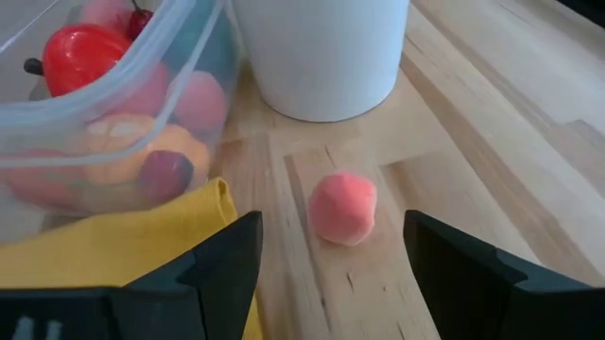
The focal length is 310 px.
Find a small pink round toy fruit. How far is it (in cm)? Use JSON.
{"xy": [343, 197], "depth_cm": 12.6}
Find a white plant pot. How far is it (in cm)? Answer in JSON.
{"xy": [324, 43], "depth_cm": 14.2}
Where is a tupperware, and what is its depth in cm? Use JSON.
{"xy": [108, 145], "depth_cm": 9.1}
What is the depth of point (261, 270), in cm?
13.4
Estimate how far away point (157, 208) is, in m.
0.131
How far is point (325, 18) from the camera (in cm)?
13.2
